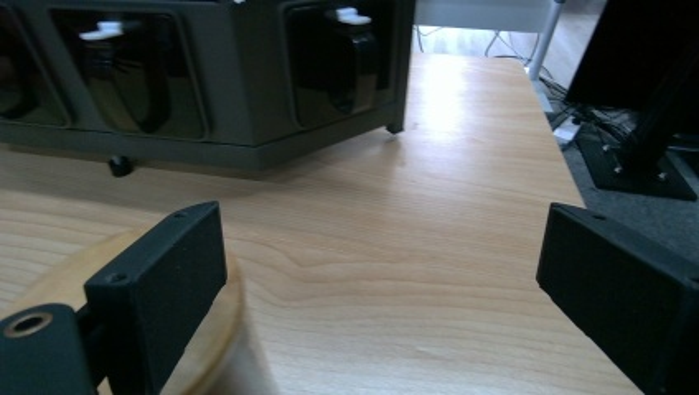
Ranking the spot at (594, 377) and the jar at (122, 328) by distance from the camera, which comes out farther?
the spot at (594, 377)

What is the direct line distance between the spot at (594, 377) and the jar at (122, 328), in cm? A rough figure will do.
20 cm

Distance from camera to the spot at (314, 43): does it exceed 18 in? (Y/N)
N

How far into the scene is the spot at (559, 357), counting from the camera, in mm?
180 mm

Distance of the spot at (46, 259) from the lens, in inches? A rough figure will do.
9 in

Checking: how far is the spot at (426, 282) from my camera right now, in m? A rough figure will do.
0.21 m

